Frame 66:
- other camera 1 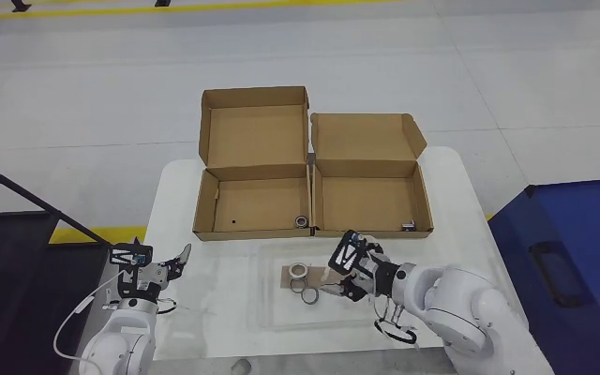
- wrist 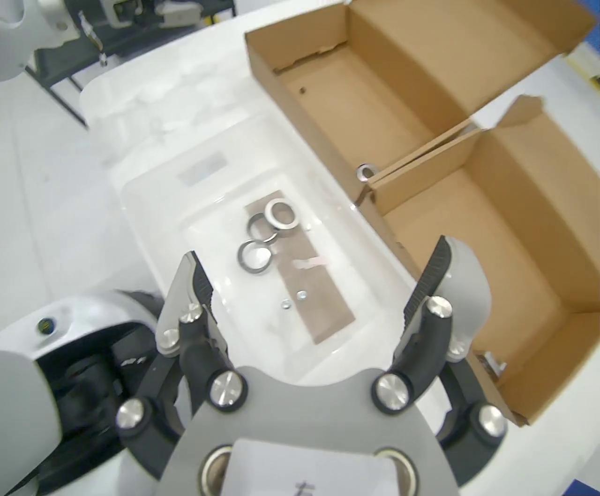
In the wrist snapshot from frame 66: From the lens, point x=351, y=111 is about 41cm away.
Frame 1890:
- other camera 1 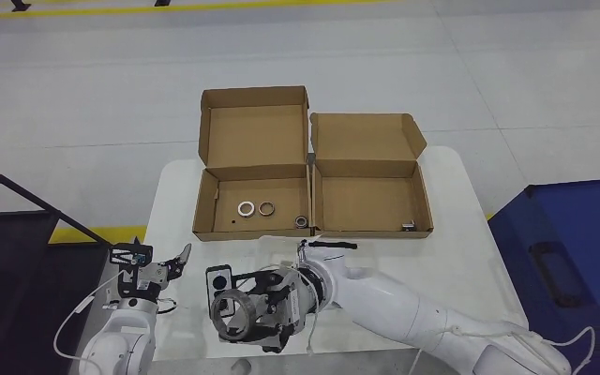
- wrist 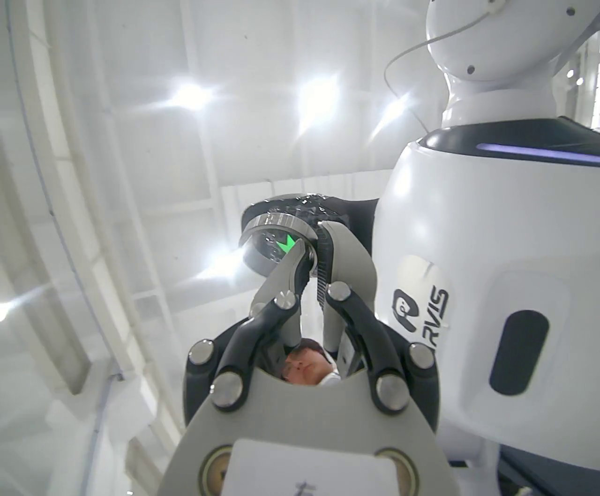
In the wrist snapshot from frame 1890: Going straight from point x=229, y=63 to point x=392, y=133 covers 239cm.
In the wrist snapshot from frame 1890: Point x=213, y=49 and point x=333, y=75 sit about 143cm from each other.
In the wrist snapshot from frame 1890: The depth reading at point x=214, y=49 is 226cm.
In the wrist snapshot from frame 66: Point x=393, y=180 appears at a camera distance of 31cm.
